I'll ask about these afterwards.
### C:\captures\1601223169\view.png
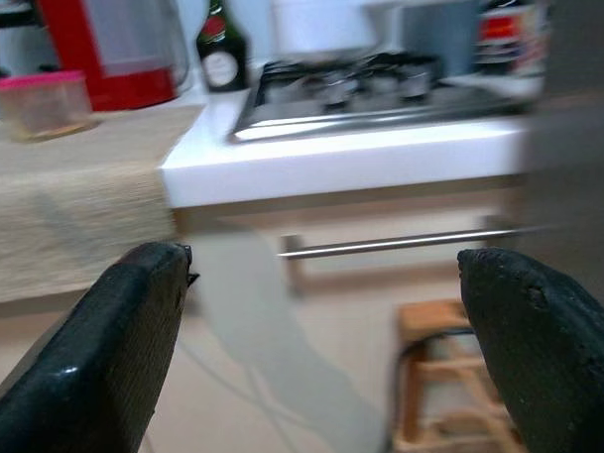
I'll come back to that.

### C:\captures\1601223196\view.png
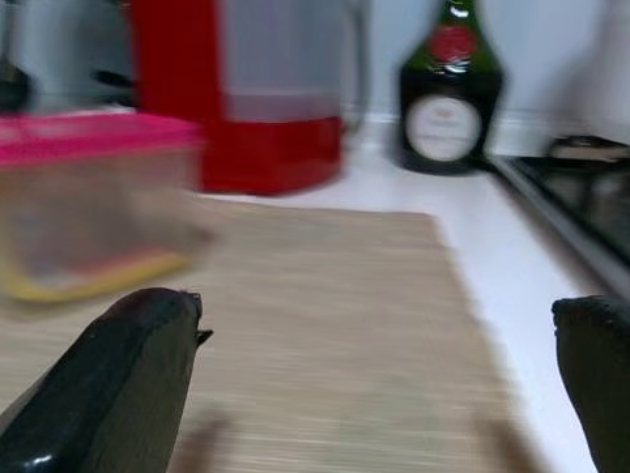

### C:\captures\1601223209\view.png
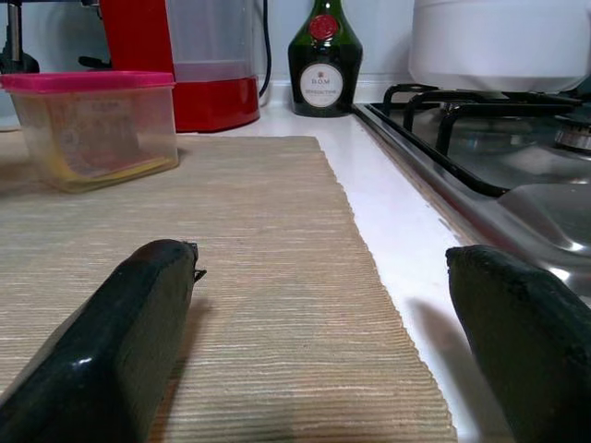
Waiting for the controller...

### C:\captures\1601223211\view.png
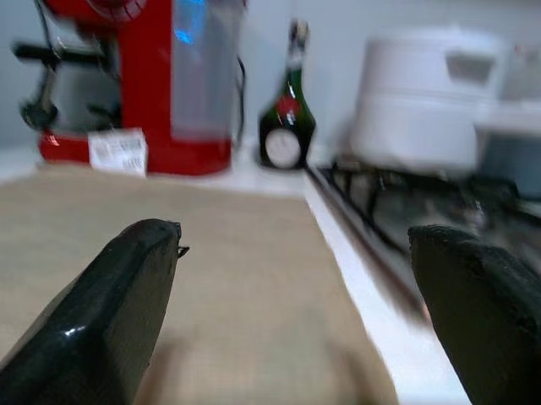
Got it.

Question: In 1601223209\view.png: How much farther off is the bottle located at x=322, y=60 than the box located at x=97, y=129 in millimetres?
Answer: ~244 millimeters.

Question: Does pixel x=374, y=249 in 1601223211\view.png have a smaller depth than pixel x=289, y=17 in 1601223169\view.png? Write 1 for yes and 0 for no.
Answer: 1

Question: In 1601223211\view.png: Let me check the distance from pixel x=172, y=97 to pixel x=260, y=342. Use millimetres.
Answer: ~358 millimeters.

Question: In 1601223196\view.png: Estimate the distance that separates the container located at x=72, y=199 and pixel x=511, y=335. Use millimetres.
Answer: ~172 millimeters.

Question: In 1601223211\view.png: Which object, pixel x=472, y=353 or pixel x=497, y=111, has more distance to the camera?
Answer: Pixel x=497, y=111.

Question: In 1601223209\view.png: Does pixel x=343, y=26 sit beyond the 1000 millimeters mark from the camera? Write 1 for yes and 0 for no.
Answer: 0

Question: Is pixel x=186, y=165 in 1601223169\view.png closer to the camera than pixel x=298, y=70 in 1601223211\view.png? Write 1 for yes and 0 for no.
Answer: 1

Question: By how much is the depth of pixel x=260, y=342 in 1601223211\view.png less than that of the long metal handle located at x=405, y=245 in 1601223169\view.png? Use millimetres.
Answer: 178 millimeters.

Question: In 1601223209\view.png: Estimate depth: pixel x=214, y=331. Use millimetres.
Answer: ~112 millimeters.

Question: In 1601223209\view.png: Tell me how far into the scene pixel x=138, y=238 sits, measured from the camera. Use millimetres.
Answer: ~169 millimeters.

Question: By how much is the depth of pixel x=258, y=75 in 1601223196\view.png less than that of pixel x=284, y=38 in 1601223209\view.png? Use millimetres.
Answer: 190 millimeters.

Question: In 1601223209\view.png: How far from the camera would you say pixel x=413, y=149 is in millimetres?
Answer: ~288 millimeters.

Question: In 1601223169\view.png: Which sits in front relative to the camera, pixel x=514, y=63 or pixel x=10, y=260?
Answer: Pixel x=10, y=260.

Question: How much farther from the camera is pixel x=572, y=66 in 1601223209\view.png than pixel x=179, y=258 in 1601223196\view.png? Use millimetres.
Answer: 104 millimeters.

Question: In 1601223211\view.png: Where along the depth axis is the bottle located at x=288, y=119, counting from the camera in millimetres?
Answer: ~557 millimeters.

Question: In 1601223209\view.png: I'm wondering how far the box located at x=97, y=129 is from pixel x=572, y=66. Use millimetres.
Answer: ~412 millimeters.

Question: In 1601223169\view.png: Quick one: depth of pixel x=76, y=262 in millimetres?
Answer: ~322 millimeters.

